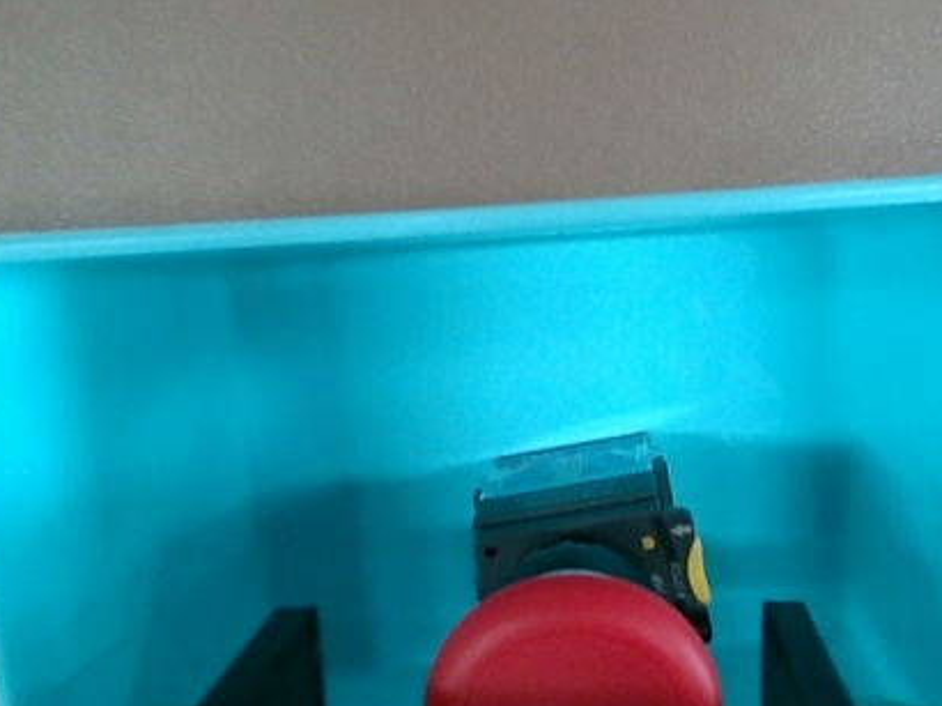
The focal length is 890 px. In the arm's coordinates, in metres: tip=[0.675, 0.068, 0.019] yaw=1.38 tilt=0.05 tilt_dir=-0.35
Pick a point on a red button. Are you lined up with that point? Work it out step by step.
Red button: at (573, 704)
Where the gripper would land: (544, 636)
Error right in the image ≈ 0.008 m
Error up in the image ≈ 0.017 m (measured in the arm's xy plane; from this camera angle, the point appears below the landing spot)
Image right, in the arm's axes = (cos(yaw), sin(yaw)) = (cos(1.38), sin(1.38)) = (0.190, 0.982)
Image up, in the arm's axes = (-sin(yaw), cos(yaw)) = (-0.982, 0.190)
Move = error right * image right + error up * image up = 0.008 * (0.190, 0.982) + 0.017 * (-0.982, 0.190) = (-0.015, 0.011) m
Goal = tip + move = (0.675, 0.068) + (-0.015, 0.011) = (0.660, 0.079) m
Distance to move = sqrt((-0.015)^2 + 0.011^2) = 0.019 m
Lined up (within 0.02 m)? 0.019 < 0.02, so yes
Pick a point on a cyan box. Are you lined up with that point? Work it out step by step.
Cyan box: at (132, 408)
Where the gripper would land: (544, 636)
Error right in the image ≈ -0.066 m
Error up in the image ≈ 0.047 m
Image right, in the arm's axes = (cos(yaw), sin(yaw)) = (cos(1.38), sin(1.38)) = (0.190, 0.982)
Image up, in the arm's axes = (-sin(yaw), cos(yaw)) = (-0.982, 0.190)
Move = error right * image right + error up * image up = -0.066 * (0.190, 0.982) + 0.047 * (-0.982, 0.190) = (-0.059, -0.056) m
Goal = tip + move = (0.675, 0.068) + (-0.059, -0.056) = (0.616, 0.012) m
Distance to move = sqrt((-0.059)^2 + (-0.056)^2) = 0.081 m
Lined up (within 0.02 m)? 0.081 >= 0.02, so no
